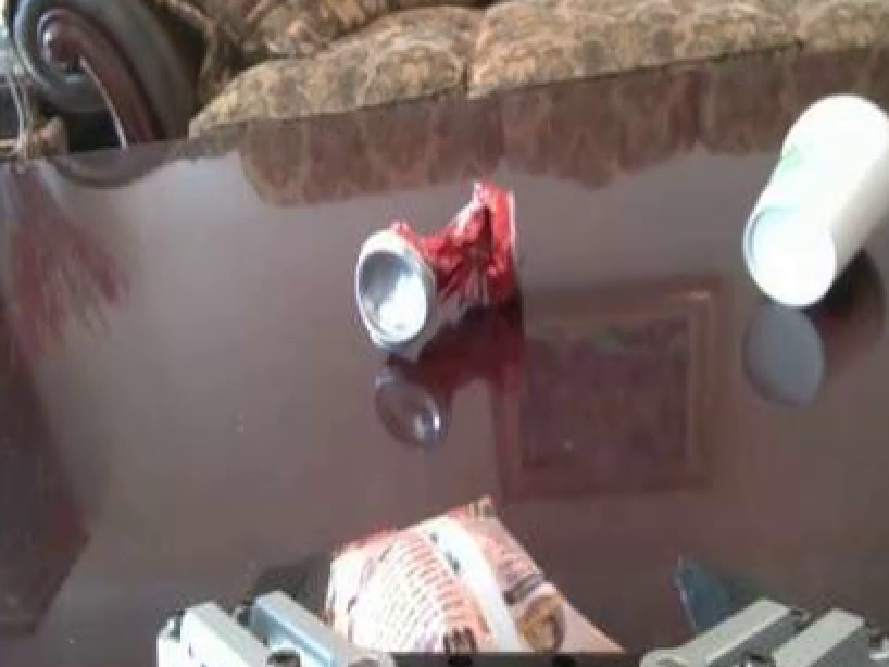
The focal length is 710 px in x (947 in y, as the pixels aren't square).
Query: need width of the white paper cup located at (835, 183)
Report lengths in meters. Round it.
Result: 0.07m
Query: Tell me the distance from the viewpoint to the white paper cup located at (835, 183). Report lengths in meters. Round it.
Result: 0.44m
